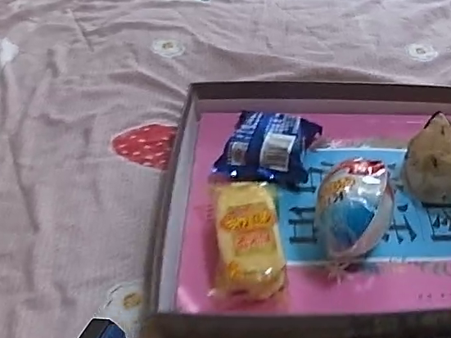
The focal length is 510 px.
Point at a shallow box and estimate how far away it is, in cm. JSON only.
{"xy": [377, 324], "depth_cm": 28.0}
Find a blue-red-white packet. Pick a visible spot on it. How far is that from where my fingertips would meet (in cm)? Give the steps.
Where the fingertips would meet: at (294, 323), depth ≈ 13.1 cm
Blue-red-white packet: at (354, 208), depth ≈ 30.2 cm
Ahead = object depth - fingertip depth = 30.2 - 13.1 = 17.1 cm
Right of the fingertips ≈ 3.6 cm
Down from the fingertips ≈ -2.5 cm
Total distance = √(ahead² + right² + down²) = √(17.1² + 3.6² + (-2.5)²) = 17.7 cm
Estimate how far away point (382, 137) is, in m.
0.43
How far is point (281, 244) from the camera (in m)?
0.34
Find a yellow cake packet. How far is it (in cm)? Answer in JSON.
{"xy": [250, 241], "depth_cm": 31.0}
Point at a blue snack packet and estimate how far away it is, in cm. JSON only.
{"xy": [267, 146], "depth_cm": 37.4}
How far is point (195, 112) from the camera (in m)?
0.42
